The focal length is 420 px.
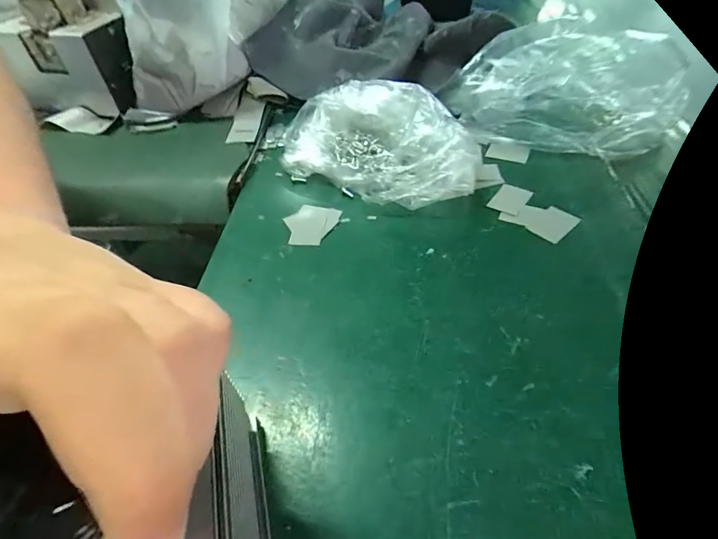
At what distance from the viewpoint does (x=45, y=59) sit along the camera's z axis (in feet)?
1.272

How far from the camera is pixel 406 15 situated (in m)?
0.438

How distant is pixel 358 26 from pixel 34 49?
1.014 ft

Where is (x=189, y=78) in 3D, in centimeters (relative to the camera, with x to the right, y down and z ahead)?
(-15.3, -17.2, 37.5)

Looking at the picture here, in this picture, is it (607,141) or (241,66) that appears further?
(241,66)

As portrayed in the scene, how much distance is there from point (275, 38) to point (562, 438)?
456mm

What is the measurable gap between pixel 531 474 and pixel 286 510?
0.338 ft

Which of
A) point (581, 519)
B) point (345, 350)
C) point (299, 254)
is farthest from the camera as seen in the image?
point (299, 254)

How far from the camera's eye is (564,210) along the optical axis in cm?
28.5

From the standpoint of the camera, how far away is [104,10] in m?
0.390

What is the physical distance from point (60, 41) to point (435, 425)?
1.464ft

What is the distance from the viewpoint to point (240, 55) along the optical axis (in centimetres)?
41.6

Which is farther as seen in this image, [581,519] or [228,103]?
[228,103]

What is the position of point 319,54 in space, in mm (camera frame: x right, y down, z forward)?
(-41, -222, 431)

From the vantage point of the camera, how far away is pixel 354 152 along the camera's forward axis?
0.331 m

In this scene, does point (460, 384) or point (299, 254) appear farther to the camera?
point (299, 254)

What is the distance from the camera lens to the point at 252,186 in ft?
1.103

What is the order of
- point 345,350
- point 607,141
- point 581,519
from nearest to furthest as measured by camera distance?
point 581,519 < point 345,350 < point 607,141

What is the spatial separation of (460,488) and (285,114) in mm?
357

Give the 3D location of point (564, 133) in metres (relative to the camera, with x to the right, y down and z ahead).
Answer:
(0.162, -0.107, 0.328)

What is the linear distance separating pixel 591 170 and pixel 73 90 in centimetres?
47.0

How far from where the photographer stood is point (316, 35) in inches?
17.67

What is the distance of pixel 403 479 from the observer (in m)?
0.176
